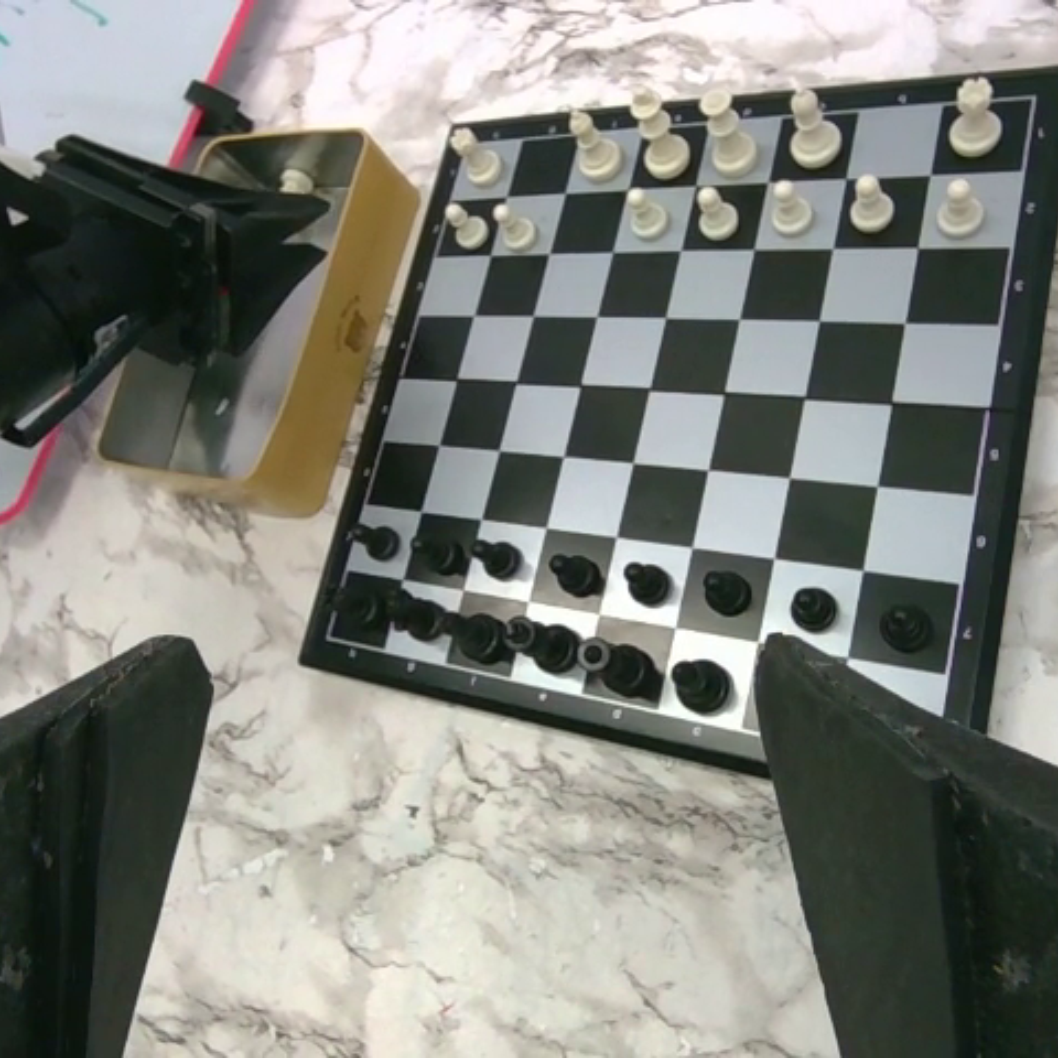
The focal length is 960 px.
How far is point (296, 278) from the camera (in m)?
0.481
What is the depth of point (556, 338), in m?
0.425
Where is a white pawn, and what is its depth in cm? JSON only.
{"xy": [871, 210], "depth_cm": 36.8}
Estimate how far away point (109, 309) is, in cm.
39.5
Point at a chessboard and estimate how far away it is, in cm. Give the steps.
Location: (688, 461)
Edges: (636, 744), (731, 94)
Size in the image = sqrt((731 - 636)^2 + (744 - 94)^2) = 657 px
Physical size ≈ 26.0 cm
Depth = focal length * physical size / size in the image = 960 * 26.0 / 657 = 38.0 cm
